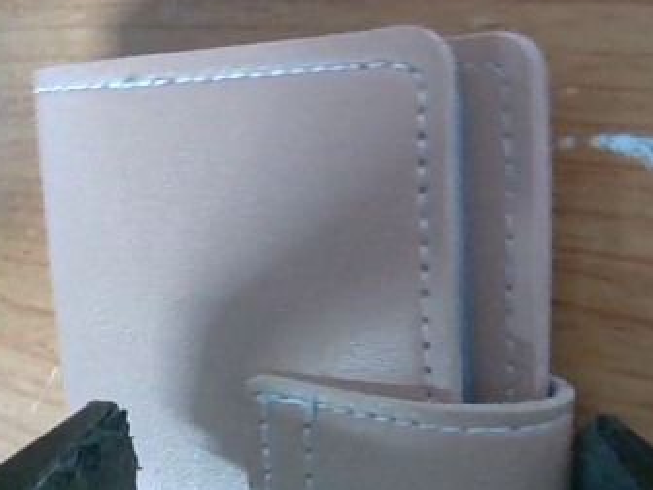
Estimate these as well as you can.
How much distance separates the camera from the point at x=173, y=362? Answer: 4.3in.
i need the depth for the point at x=20, y=74 Answer: 5.6in.
Compute the depth of the point at x=234, y=387 in camera coordinates. Answer: 4.1in.
What's the camera's distance to the point at x=255, y=259? Answer: 3.9in.
Work out how far the point at x=335, y=407 is from the camera's viewpoint. Answer: 3.7in.
Estimate the distance between the camera and the point at x=440, y=409. Answer: 3.4in.
depth of the point at x=463, y=312 Answer: 3.4in.
